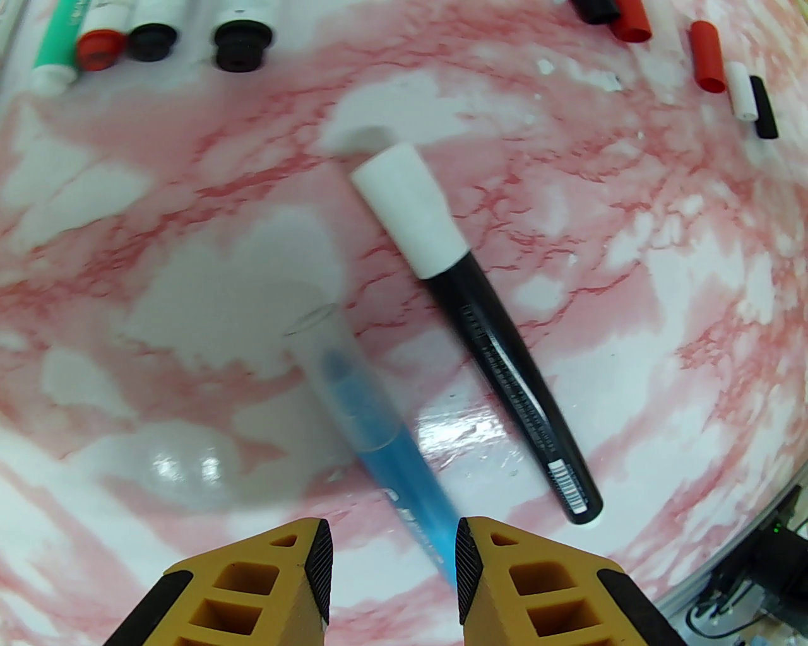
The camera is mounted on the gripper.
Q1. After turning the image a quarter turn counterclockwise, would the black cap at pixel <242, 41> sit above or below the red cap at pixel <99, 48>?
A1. above

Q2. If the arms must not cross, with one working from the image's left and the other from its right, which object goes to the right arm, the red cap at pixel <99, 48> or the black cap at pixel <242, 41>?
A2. the black cap

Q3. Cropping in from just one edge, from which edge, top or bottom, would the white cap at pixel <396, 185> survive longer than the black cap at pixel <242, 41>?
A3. top

